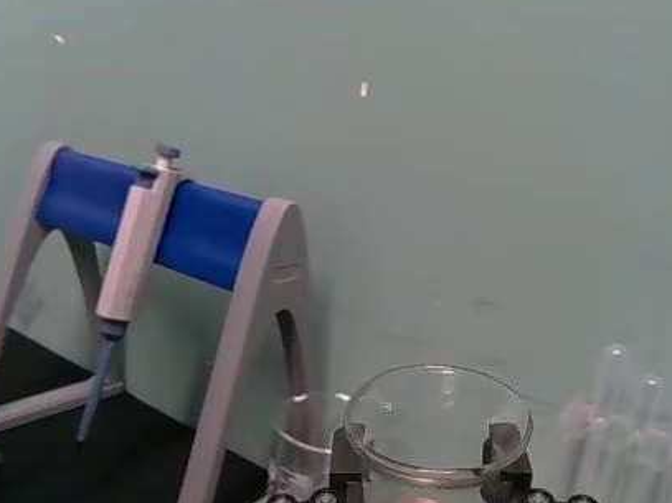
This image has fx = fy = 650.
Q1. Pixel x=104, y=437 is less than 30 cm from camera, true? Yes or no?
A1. no

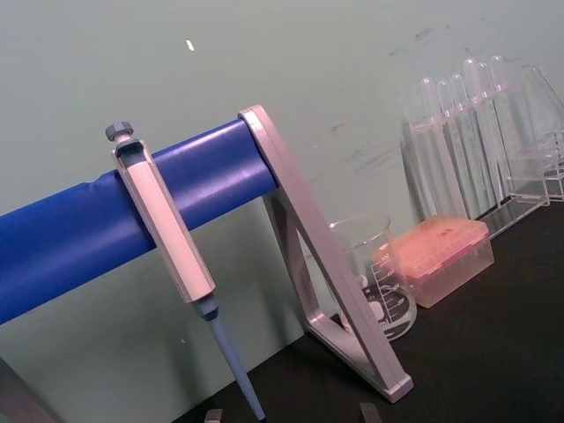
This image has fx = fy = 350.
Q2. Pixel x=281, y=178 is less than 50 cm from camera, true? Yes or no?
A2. yes

